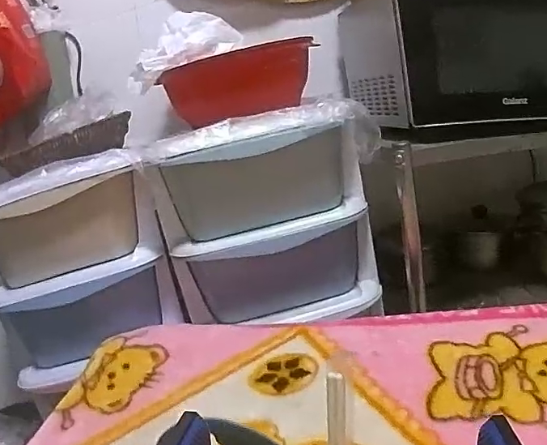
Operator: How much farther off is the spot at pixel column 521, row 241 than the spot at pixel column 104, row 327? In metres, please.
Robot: About 0.202 meters.
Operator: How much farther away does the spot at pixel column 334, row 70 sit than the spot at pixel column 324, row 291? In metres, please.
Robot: About 0.230 meters.
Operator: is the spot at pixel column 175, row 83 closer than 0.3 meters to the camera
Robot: No.
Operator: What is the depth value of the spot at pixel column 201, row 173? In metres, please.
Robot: About 0.777 meters.
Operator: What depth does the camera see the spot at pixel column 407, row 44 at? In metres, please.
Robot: About 0.763 meters.
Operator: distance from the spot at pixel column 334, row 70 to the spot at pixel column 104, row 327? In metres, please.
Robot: About 0.736 meters.
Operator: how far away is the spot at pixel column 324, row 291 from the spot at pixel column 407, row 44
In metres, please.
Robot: About 0.451 meters.
